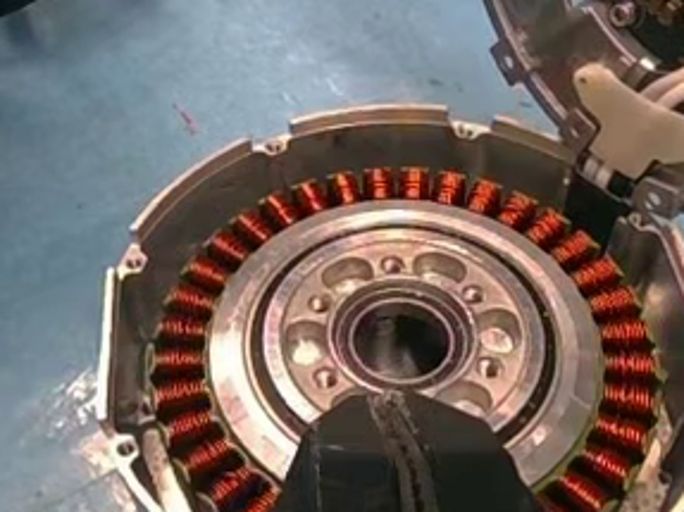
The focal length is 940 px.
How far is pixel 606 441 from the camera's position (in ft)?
0.47

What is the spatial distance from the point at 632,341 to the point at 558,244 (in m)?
0.02

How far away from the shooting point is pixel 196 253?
17.2 centimetres

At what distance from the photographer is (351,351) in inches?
6.05

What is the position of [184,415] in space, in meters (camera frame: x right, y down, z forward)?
(-0.025, 0.025, 0.146)

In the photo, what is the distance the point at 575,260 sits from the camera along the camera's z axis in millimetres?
167

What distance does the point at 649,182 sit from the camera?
0.16 metres

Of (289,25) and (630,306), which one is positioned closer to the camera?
(630,306)

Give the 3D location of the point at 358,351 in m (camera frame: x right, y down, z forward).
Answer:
(0.003, 0.016, 0.155)

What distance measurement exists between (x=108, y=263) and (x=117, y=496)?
0.183 feet

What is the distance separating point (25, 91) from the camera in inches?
9.40

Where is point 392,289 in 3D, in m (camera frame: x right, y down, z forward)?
(0.008, 0.006, 0.160)

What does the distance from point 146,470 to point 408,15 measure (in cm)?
15.6

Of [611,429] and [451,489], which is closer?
[451,489]

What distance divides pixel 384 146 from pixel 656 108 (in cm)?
5.0

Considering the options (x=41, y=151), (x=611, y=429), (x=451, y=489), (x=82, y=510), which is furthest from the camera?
(x=41, y=151)

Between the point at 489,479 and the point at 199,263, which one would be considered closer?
the point at 489,479

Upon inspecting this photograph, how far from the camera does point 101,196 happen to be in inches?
8.46

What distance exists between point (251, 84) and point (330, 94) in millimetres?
20

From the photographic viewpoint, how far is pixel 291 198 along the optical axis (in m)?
0.18

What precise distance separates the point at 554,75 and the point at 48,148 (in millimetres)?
121

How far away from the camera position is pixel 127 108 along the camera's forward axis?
0.768 feet

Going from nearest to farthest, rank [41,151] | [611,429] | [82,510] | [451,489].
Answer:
1. [451,489]
2. [611,429]
3. [82,510]
4. [41,151]
